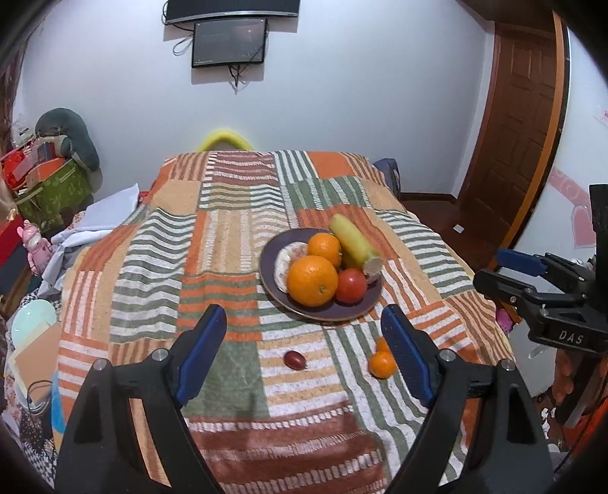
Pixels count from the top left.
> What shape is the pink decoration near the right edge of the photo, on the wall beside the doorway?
It is shaped like a heart.
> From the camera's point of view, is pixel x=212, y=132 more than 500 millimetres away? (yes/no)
yes
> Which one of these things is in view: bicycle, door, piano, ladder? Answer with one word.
Door
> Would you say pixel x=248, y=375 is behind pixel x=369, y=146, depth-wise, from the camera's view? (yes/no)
no
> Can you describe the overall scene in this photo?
A plate holding several pieces of produce sits on a colorful cloth in a room, with a few more small pieces lying on the cloth nearby. Black gripper jaws with blue pads reach in from the bottom, and another similar gripper is held at the right. Assorted belongings are piled up on the left.
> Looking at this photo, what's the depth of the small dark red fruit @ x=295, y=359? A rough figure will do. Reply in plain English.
It's about 240 millimetres away.
